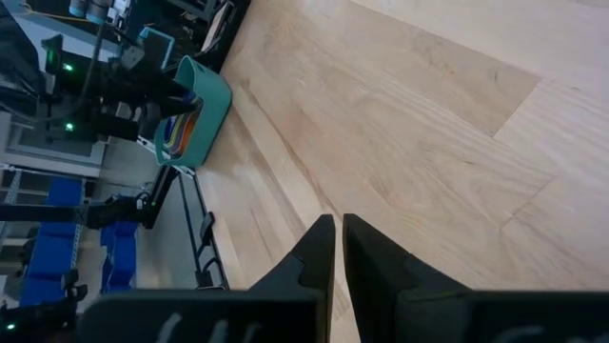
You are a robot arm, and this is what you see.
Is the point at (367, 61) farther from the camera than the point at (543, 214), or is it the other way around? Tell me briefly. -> The point at (367, 61).
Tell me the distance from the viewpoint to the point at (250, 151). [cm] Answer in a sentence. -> I'd estimate 47.4 cm.
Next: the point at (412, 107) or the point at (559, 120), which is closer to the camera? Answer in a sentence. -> The point at (559, 120) sits closer.
